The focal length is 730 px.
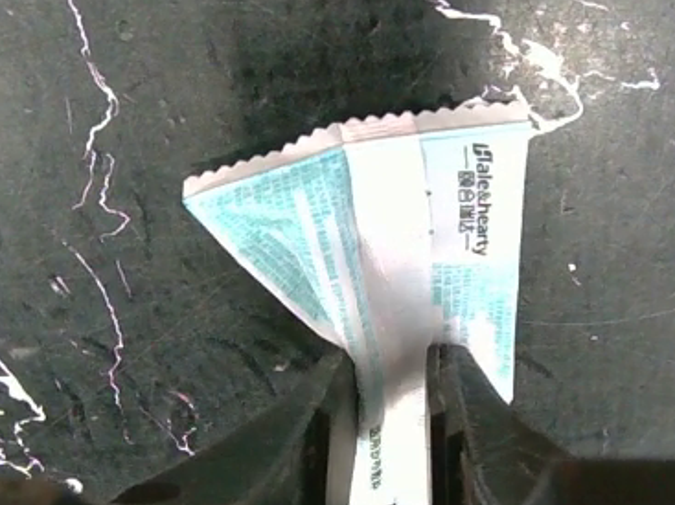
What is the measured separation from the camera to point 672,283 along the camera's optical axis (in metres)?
0.137

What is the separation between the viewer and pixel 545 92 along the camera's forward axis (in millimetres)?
117

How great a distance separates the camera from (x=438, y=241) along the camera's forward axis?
0.431ft

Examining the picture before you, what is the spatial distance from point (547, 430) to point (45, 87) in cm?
12.2

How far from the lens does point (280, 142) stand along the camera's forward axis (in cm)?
12.6

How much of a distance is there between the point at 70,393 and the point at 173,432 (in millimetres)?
23

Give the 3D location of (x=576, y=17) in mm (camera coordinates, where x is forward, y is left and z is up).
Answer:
(111, -38, 37)

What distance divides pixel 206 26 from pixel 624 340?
10.0 centimetres

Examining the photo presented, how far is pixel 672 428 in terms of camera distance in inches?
6.24

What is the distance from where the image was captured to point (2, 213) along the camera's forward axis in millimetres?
138

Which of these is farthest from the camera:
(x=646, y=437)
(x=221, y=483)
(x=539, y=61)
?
(x=646, y=437)

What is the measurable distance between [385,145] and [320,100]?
1.3cm

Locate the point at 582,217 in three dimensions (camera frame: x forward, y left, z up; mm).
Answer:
(130, -45, 7)

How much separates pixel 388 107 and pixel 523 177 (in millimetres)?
26

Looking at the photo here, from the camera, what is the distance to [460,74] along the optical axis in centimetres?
11.7

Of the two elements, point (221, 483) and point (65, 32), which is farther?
point (65, 32)

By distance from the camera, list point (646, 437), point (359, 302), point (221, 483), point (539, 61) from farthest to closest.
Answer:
point (646, 437)
point (359, 302)
point (539, 61)
point (221, 483)

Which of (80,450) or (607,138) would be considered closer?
(607,138)

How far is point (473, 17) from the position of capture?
11.2 centimetres

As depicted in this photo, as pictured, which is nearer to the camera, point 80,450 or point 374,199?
point 374,199

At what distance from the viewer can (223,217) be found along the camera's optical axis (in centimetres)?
13.3

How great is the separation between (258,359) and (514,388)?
0.181ft

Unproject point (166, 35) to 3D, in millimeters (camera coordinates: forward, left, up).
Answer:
(118, 26, 34)
